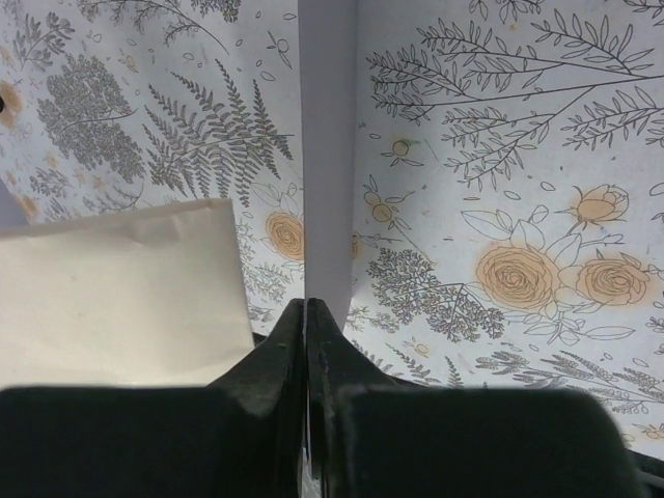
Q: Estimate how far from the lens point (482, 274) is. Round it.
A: 0.24 meters
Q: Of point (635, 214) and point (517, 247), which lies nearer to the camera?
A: point (635, 214)
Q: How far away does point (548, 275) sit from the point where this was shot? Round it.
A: 0.22 meters
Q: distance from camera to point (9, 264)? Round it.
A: 0.12 meters
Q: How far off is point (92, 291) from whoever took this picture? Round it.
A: 0.14 meters
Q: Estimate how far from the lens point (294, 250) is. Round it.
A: 0.31 meters
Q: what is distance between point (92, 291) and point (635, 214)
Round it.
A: 0.21 meters
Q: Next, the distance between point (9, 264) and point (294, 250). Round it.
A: 0.20 meters
